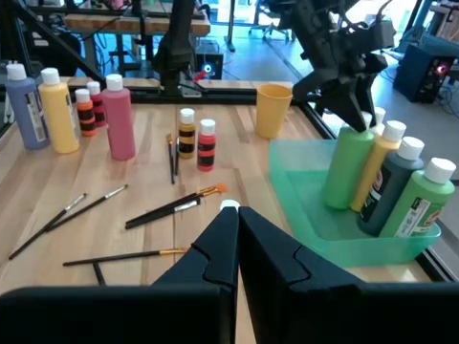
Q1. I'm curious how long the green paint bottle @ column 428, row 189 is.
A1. 113mm or so.

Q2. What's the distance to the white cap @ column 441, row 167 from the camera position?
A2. Depth: 369mm.

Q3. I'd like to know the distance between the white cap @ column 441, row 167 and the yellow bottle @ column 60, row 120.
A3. Somewhere around 606mm.

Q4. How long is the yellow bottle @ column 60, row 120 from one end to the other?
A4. It's 163mm long.

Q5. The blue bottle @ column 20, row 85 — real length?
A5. 162mm, roughly.

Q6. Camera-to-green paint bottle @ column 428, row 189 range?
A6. 376mm.

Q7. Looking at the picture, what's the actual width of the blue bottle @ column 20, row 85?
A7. Just about 51mm.

